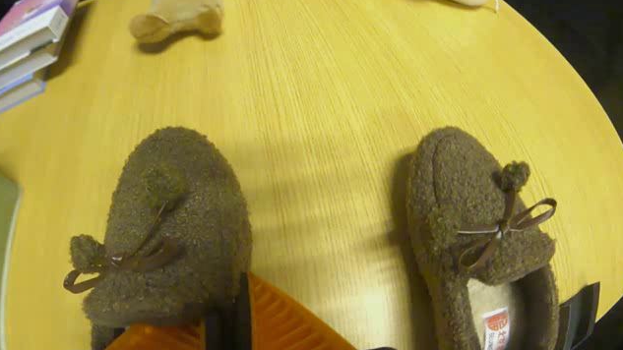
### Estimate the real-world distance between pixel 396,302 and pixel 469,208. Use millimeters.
About 89 millimeters.

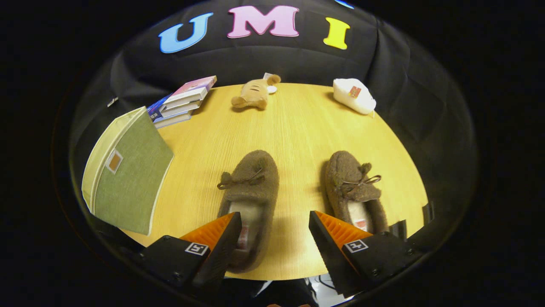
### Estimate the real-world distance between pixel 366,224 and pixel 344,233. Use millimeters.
About 123 millimeters.

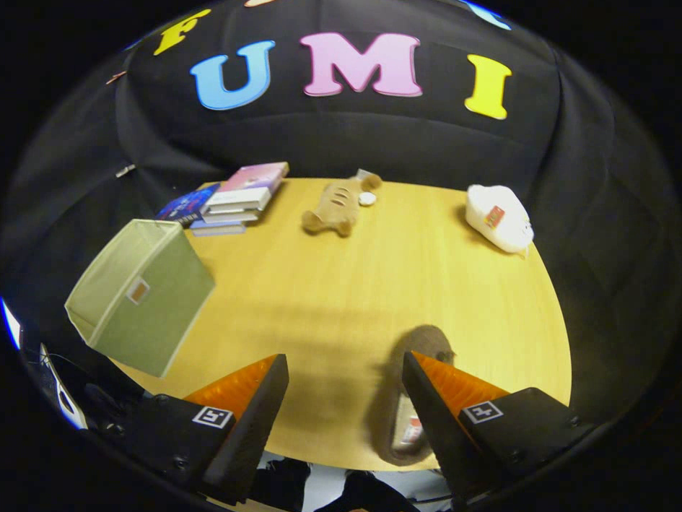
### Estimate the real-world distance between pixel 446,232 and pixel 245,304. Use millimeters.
About 458 millimeters.

